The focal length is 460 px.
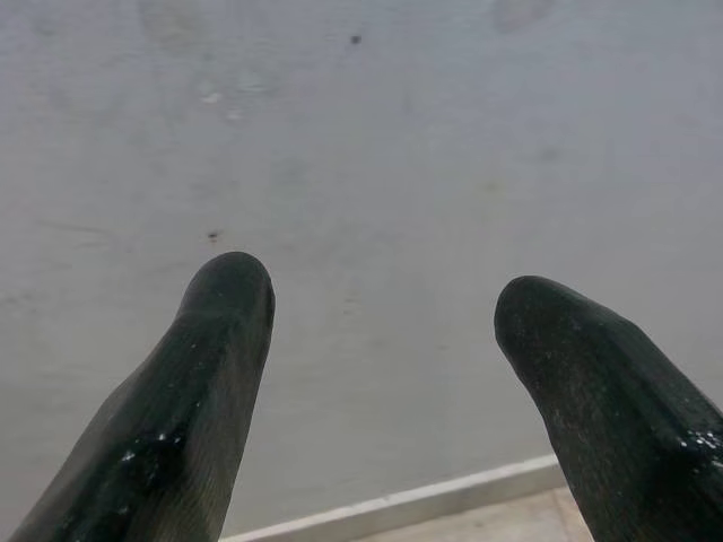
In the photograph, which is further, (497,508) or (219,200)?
(497,508)

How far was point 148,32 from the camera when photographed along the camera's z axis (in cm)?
38.4

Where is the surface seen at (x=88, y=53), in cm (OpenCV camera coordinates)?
(-23.0, -18.1, 38.2)

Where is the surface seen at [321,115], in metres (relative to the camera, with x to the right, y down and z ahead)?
(-0.043, -0.150, 0.447)

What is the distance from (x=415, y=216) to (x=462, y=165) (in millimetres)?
76

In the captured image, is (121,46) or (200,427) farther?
(121,46)

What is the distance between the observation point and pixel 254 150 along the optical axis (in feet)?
1.471

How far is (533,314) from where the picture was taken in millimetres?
92

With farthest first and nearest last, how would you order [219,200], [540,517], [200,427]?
[540,517] > [219,200] > [200,427]

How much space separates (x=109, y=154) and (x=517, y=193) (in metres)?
0.431

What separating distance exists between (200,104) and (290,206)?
12.9 cm

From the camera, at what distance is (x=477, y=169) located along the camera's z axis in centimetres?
51.4

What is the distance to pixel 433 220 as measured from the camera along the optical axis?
0.533 meters

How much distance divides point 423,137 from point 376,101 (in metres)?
0.063

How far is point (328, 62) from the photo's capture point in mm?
426

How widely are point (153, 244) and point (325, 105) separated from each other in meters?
0.225

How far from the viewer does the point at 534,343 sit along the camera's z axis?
90mm

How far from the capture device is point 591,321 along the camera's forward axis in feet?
0.253

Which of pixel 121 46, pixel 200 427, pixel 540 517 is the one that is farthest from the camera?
pixel 540 517

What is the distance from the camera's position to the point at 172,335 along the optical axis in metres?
0.070

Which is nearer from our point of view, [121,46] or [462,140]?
[121,46]

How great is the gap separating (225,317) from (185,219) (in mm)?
427

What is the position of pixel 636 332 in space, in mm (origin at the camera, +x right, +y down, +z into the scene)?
(44, 10, 74)
